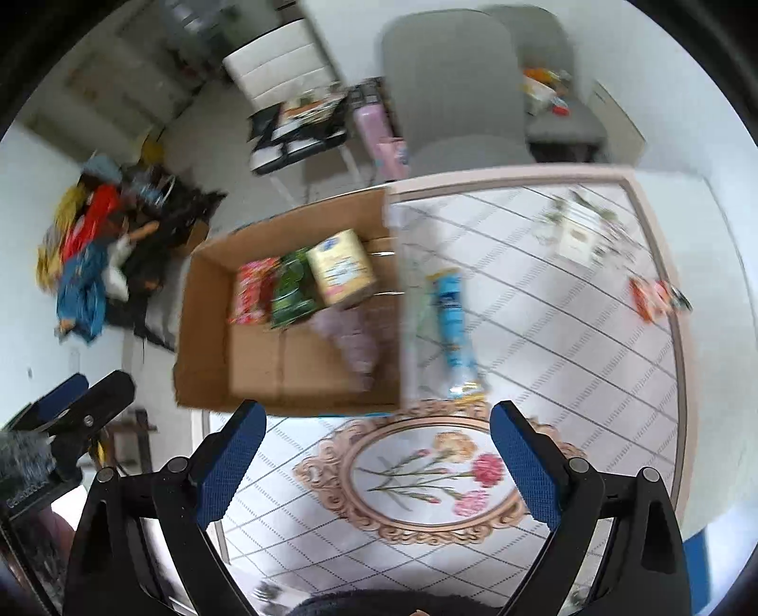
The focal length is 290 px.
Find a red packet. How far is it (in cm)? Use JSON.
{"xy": [251, 289], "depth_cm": 43.1}
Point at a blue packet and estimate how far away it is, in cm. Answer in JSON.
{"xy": [453, 327], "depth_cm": 35.2}
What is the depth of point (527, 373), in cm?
33.1
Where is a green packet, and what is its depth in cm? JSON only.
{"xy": [292, 289], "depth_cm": 38.7}
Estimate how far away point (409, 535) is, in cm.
32.0
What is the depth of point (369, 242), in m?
0.426
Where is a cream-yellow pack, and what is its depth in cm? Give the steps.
Location: (341, 268)
Opposite edges: (316, 282), (368, 258)
Span in the image = √((368 − 316)² + (282 − 258)²) = 57 px
Real span ≈ 7.5 cm
Depth = focal length × real span / span in the image = 290 × 7.5 / 57 = 38.2 cm
